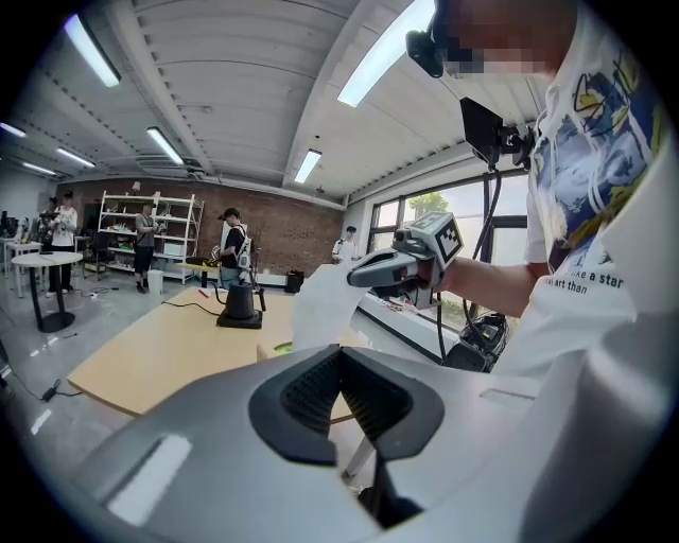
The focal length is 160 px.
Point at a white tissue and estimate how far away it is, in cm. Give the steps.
Location: (326, 300)
Opposite edges: (295, 295), (348, 323)
Size in the image = sqrt((348 - 295)^2 + (323 - 295)^2) = 60 px
Actual size: about 8.9 cm
Depth = focal length * actual size / size in the image = 160 * 8.9 / 60 = 23.7 cm
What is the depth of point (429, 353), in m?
1.865
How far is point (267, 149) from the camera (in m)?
2.396
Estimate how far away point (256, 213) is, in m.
3.758
